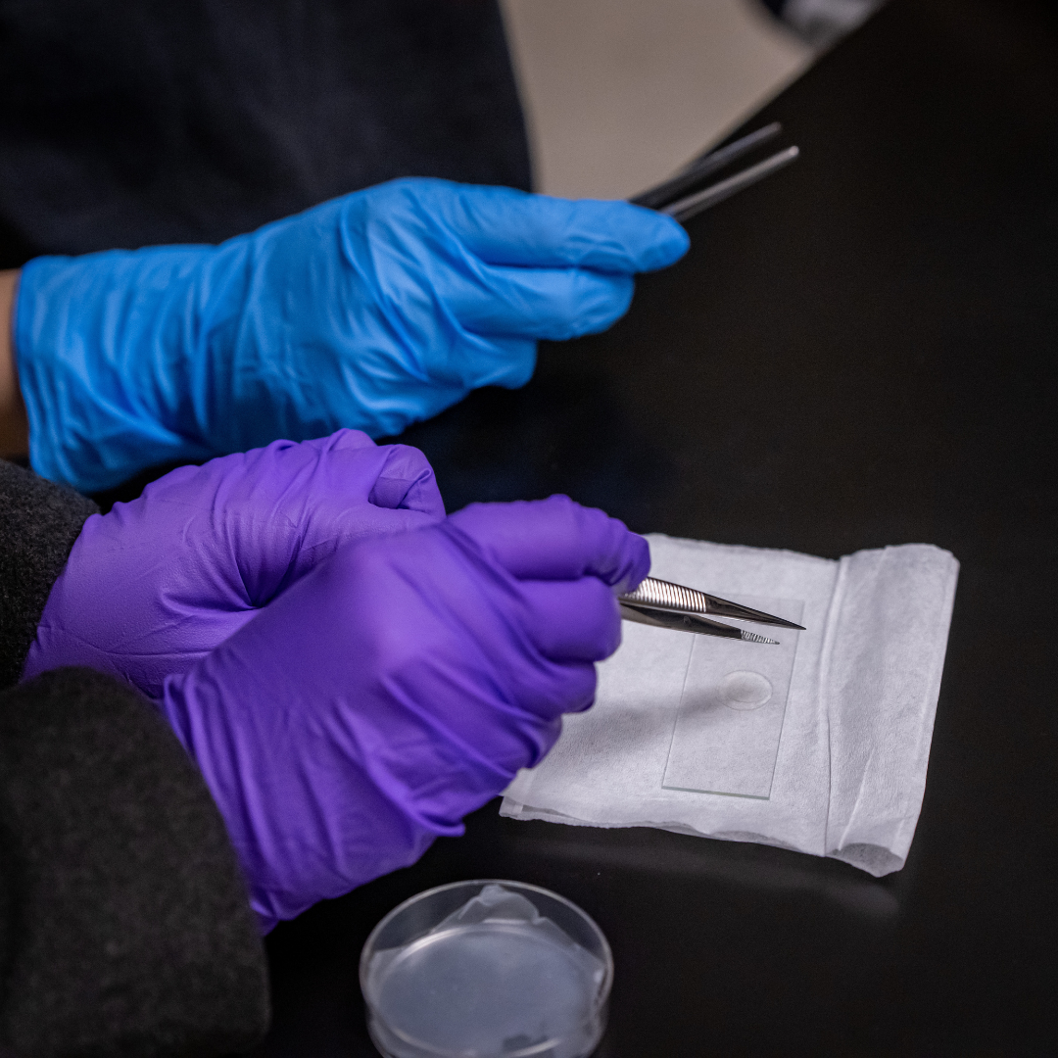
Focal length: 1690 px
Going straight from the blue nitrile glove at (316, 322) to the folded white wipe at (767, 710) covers 18.9cm.
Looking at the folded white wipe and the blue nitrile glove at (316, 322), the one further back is the blue nitrile glove.
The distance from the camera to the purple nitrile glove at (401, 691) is 34.5cm.
